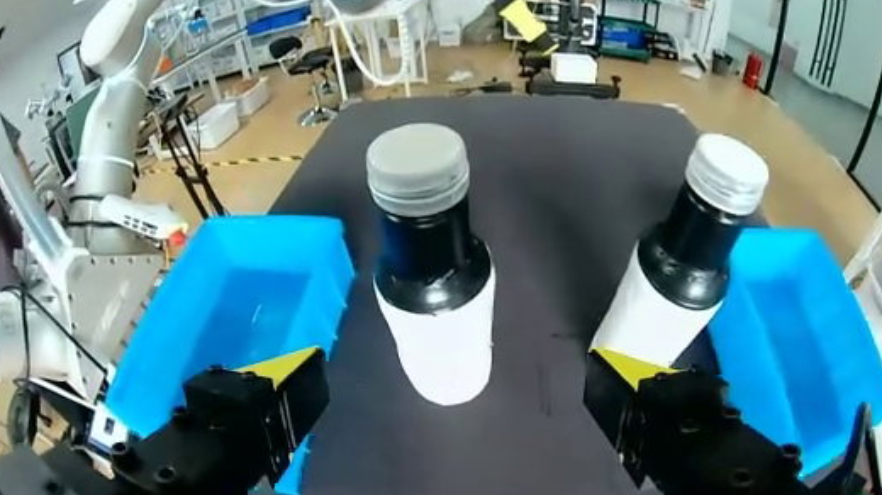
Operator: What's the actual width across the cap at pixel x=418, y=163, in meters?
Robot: About 0.038 metres.
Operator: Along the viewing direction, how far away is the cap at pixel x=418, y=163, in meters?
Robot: About 0.128 metres.
